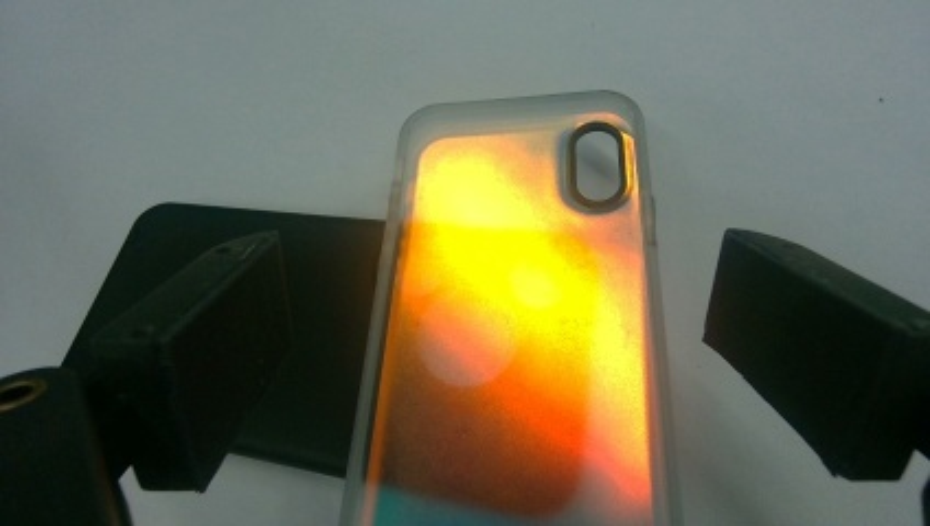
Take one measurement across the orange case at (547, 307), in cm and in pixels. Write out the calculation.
Real size ≈ 8.3 cm
Edges: (373, 307), (661, 307)
Size in pixels = 661 − 373 = 288 px
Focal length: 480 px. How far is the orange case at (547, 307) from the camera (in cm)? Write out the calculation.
Depth = focal length × real size ÷ size in pixels = 480 × 8.3 ÷ 288 = 13.8 cm
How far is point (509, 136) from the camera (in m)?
0.15
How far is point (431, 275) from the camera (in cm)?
14.0
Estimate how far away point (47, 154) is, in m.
0.21
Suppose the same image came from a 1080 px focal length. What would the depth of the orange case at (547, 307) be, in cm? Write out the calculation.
Depth = focal length × real size ÷ size in pixels = 1080 × 8.3 ÷ 288 = 31.1 cm
